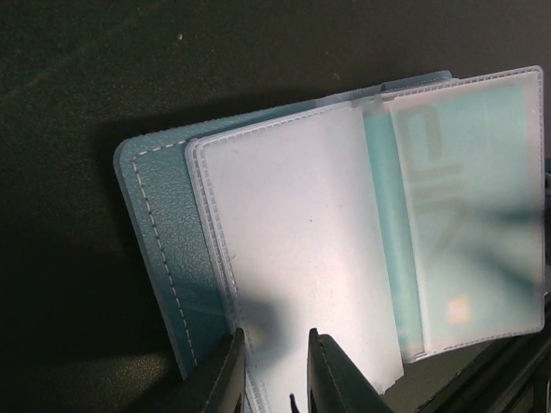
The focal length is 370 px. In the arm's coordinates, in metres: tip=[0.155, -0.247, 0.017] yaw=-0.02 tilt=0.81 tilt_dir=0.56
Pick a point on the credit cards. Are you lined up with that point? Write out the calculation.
Credit cards: pixel (469, 205)
Spot straight below the gripper: (267, 349)
Error right in the image ~ 0.071 m
Error up in the image ~ 0.039 m
Image right, in the arm's axes = (cos(yaw), sin(yaw)) = (cos(-0.02), sin(-0.02)) = (1.000, -0.020)
Image up, in the arm's axes = (-sin(yaw), cos(yaw)) = (0.020, 1.000)
Move = error right * image right + error up * image up = 0.071 * (1.000, -0.020) + 0.039 * (0.020, 1.000) = (0.072, 0.038) m
Target = tip + move = (0.155, -0.247) + (0.072, 0.038) = (0.227, -0.209) m
Distance to move = sqrt(0.072**2 + 0.038**2) = 0.081 m
Lined up (within 0.02 m)? 0.081 >= 0.02, so no
